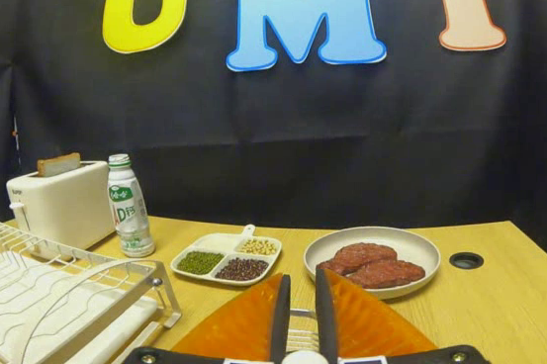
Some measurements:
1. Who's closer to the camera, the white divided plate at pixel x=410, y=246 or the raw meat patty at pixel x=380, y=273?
the raw meat patty
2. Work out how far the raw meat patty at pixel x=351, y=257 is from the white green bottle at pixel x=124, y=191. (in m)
0.370 m
